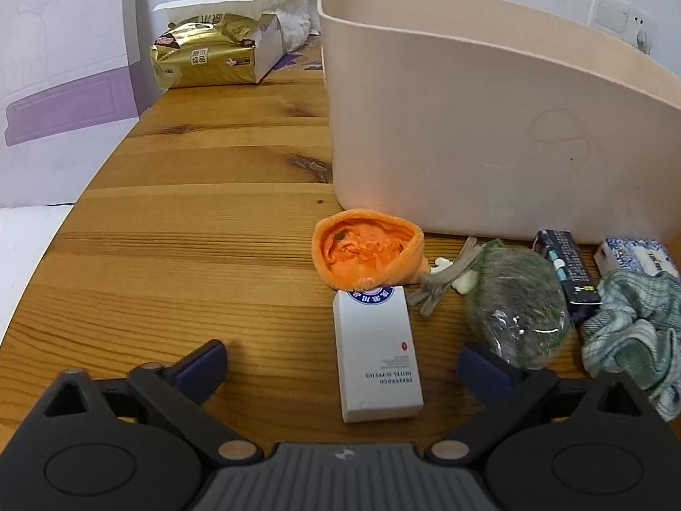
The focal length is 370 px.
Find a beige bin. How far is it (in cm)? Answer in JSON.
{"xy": [477, 114], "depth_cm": 13.3}
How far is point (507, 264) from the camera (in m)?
0.16
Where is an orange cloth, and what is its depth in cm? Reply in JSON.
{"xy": [361, 250], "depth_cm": 17.3}
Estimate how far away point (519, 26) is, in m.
0.25
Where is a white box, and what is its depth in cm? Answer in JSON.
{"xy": [374, 344], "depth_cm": 14.7}
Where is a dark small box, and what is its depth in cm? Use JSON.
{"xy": [558, 246], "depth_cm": 17.4}
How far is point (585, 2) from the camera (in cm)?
41.5
